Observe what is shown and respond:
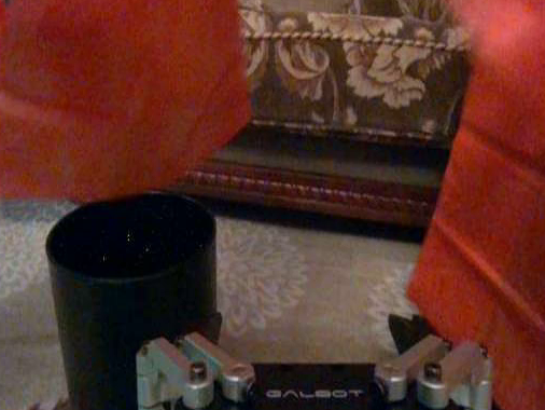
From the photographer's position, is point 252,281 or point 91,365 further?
point 252,281

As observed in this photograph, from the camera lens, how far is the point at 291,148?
995 millimetres

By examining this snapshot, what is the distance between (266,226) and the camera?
1.12m

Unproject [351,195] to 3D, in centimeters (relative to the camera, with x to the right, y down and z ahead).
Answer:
(22.5, -1.9, 98.6)

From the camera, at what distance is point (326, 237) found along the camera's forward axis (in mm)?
1080

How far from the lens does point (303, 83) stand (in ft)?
2.82

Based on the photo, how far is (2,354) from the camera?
0.68 meters

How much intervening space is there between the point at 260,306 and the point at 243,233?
0.943ft

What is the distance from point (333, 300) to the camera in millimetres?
843

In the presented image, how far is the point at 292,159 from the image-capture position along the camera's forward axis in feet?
3.29

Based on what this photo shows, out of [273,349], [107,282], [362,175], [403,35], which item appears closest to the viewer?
[107,282]

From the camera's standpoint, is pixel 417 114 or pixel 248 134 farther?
pixel 248 134

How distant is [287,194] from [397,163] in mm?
316

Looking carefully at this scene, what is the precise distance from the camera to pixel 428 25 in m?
0.83

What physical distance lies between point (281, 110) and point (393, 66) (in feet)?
0.91

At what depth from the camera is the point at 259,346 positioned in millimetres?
719

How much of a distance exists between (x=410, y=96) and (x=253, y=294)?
0.52 meters

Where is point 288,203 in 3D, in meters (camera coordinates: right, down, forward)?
(0.047, -0.003, 1.024)

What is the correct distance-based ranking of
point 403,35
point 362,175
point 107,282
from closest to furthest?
point 107,282
point 403,35
point 362,175

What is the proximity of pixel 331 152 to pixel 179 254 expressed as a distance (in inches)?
20.12

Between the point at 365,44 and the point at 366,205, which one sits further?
the point at 366,205

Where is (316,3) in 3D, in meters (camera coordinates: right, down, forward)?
(0.198, -0.678, 1.572)

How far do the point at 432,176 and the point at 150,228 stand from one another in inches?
28.98
